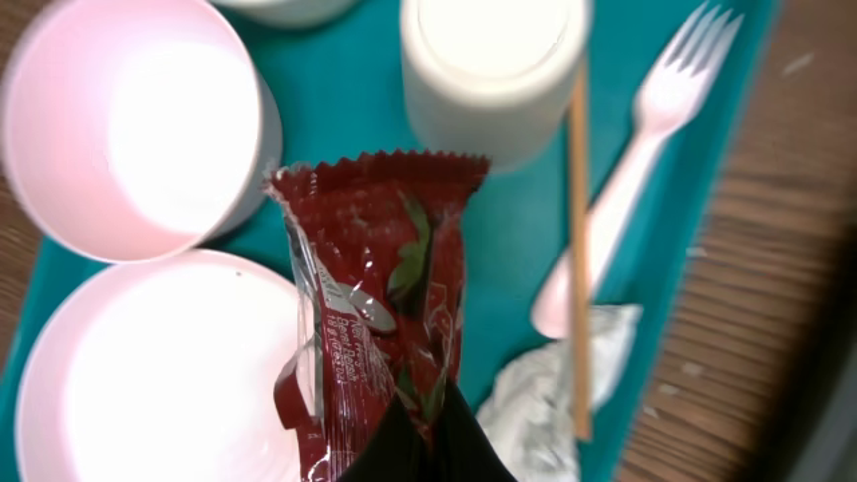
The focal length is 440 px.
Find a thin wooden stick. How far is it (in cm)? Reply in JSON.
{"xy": [579, 135], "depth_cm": 19.5}
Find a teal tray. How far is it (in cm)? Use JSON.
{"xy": [328, 67], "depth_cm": 21.8}
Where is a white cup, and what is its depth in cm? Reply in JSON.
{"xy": [492, 51], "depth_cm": 12.7}
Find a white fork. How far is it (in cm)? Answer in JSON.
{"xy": [683, 74], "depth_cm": 19.5}
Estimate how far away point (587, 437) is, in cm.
18.7
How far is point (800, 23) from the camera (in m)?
0.199
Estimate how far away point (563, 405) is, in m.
0.194
